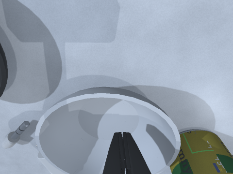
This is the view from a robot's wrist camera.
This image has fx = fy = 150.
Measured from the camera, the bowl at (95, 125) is 5.5 in away.
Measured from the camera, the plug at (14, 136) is 5.6 in away.
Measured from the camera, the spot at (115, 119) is 5.4 in away.
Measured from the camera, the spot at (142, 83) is 4.7 in away.
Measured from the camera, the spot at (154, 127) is 5.0 in away.
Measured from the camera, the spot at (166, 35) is 3.9 in away.
